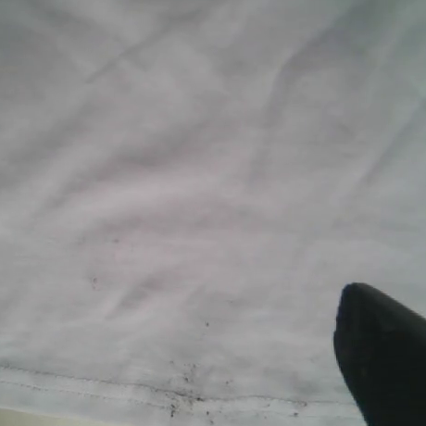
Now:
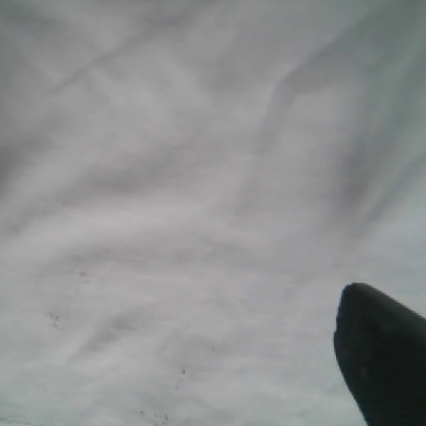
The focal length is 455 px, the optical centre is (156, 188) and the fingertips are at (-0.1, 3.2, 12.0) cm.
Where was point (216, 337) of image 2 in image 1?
[234, 292]
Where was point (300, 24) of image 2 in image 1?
[298, 16]
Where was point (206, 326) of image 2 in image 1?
[225, 283]
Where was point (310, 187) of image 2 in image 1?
[311, 157]
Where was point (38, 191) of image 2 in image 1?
[75, 169]
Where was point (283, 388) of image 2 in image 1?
[295, 336]
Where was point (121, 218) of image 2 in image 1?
[148, 189]
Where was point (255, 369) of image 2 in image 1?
[269, 320]
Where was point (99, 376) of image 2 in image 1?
[133, 331]
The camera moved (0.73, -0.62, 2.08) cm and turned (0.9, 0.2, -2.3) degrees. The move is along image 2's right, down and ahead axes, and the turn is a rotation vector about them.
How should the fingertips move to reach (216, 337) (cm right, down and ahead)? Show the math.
Same point in image 1: (234, 292)
Lens distortion: small
With the camera's turn undone = (234, 292) rotated by (-0.9, -0.2, 2.3) degrees = (228, 303)
Parallax in y = 303 − 337 = -34 px
Pixels from centre = 303 − 188 = 115 px
Depth = (focal length × move down − pixels from centre × move ahead) ÷ parallax = (455 × (-0.62) − 115 × 2.08) ÷ (-34) = (-282.1 − 239.2) ÷ (-34) = -521.3 ÷ (-34) = 15.3 cm
Right of the camera = (x − centre x) × depth ÷ focal length = (216 − 156) × 15.3 ÷ 455 = 2.0 cm
Down from the camera = (y − centre y) × depth ÷ focal length = (337 − 188) × 15.3 ÷ 455 = 5.0 cm
From the fingertips = (right, down, depth) − fingertips = (2.0, 5.0, 15.3) − (-0.1, 3.2, 12.0) = (2.1, 1.8, 3.3) cm
If I closed now, would that point be between the fingertips? no
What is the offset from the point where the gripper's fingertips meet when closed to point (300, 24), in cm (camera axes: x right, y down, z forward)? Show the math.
Same point in image 1: (298, 16)
Lens distortion: small
With the camera's turn undone = (298, 16) rotated by (-0.9, -0.2, 2.3) degrees = (302, 30)
Parallax in y = 30 − 24 = 6 px, too small to triangulate
Depth ≈ 12.5 cm
Right of the camera = (x − centre x) × depth ÷ focal length = (300 − 156) × 12.5 ÷ 455 = 4.0 cm
Down from the camera = (y − centre y) × depth ÷ focal length = (24 − 188) × 12.5 ÷ 455 = -4.5 cm
From the fingertips = (right, down, depth) − fingertips = (4.0, -4.5, 12.5) − (-0.1, 3.2, 12.0) = (4.1, -7.7, 0.5) cm
If I closed now, would that point be between the fingertips? no
